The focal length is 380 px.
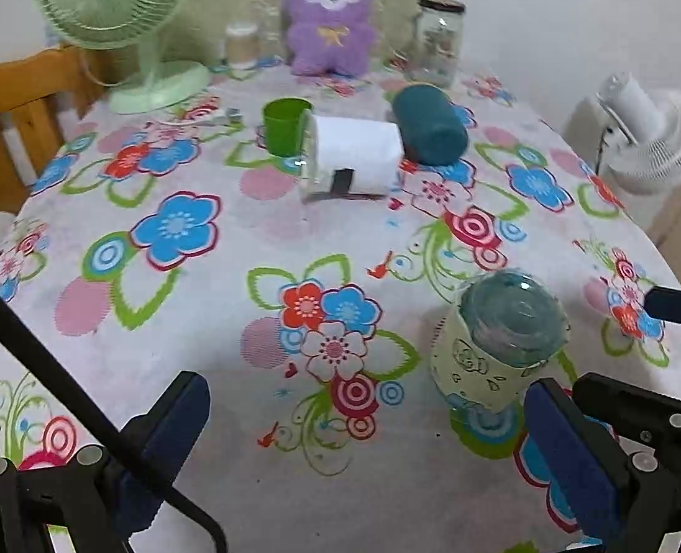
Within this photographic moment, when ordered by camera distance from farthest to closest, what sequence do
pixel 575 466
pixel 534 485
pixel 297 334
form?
pixel 297 334 > pixel 534 485 > pixel 575 466

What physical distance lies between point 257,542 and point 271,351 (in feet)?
0.394

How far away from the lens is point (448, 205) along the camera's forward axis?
0.343m

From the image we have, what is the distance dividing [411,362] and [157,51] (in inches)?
21.85

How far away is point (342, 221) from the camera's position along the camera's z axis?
321mm

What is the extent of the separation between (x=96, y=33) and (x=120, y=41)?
0.129ft

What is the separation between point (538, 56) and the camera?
0.641 m

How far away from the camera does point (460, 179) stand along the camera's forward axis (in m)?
0.371

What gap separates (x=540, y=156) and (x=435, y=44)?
235mm

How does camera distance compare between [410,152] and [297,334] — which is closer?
[297,334]

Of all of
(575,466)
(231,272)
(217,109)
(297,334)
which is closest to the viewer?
(575,466)

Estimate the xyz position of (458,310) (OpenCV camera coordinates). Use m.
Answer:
(0.060, 0.018, 0.187)

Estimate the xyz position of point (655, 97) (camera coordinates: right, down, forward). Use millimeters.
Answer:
(698, -401, 564)

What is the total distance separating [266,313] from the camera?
0.848 ft

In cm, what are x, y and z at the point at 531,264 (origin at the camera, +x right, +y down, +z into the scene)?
(16.3, -1.0, 29.8)

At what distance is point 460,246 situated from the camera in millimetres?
307

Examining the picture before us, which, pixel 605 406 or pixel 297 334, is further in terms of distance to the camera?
pixel 297 334

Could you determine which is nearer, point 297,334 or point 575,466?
point 575,466

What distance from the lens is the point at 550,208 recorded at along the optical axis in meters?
0.353

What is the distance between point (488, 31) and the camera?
0.596 meters

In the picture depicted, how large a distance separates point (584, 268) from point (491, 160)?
0.173 m

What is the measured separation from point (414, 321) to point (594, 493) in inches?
7.80

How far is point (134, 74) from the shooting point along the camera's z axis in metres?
0.507
